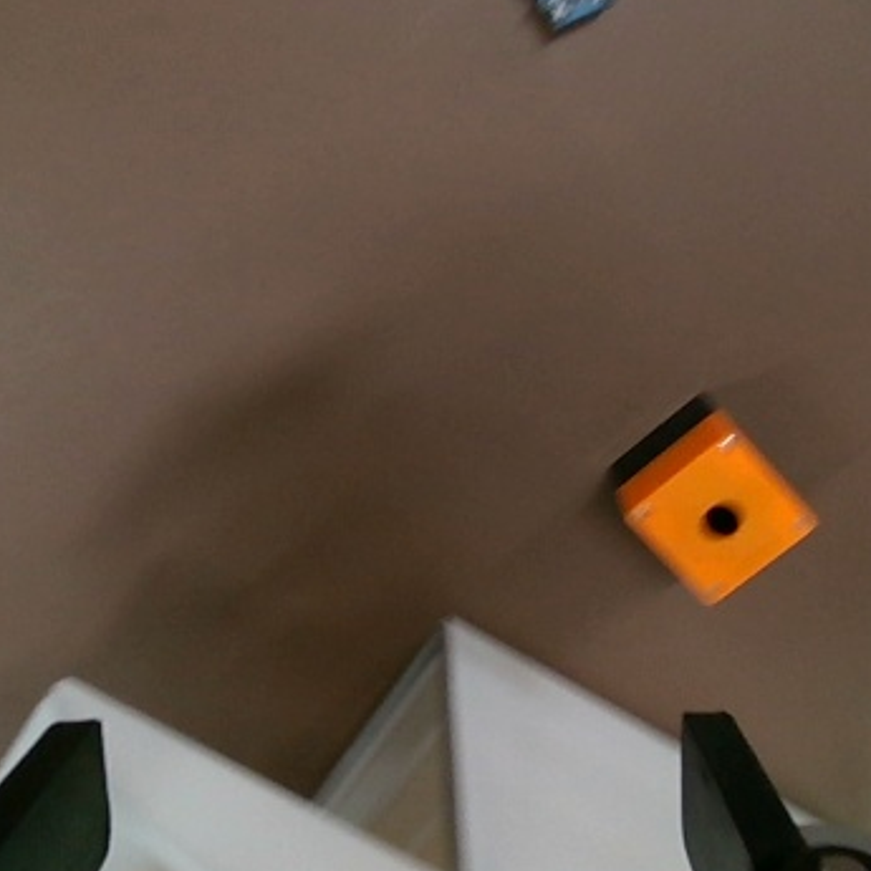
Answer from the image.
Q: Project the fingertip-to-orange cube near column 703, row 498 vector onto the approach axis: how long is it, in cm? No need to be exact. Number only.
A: 36
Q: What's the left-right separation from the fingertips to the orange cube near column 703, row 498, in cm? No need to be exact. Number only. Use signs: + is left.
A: -15
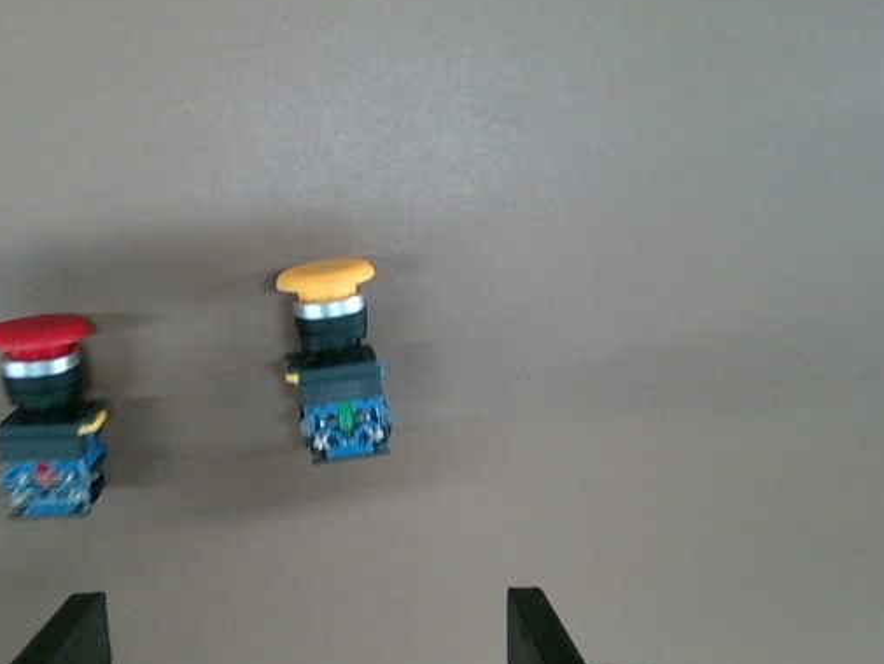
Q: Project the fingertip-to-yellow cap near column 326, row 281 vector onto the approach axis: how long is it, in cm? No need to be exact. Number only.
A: 11
